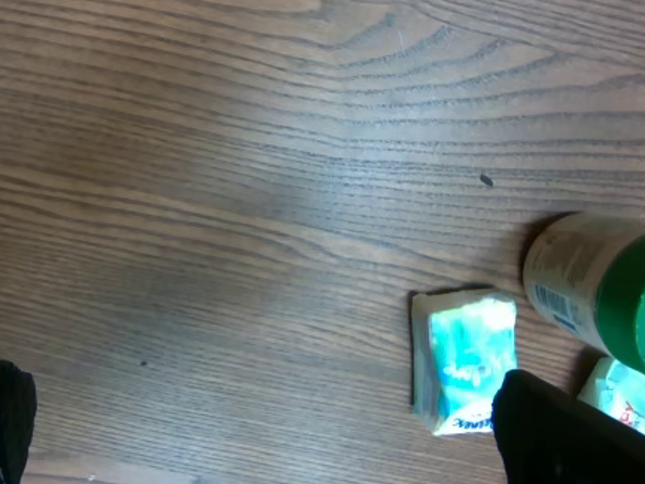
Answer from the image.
If a robot wrongly reported which side of the snack packet seen at [462, 320] the jar is on, what did it report, left or right? -> left
Which way should the camera turn, left or right, for the jar to still be visible after whatever is at the centre of the current view has left the frame? -> right
Pushing the snack packet seen at [462, 320] leftward: does that bring it nearer the image centre? -> yes
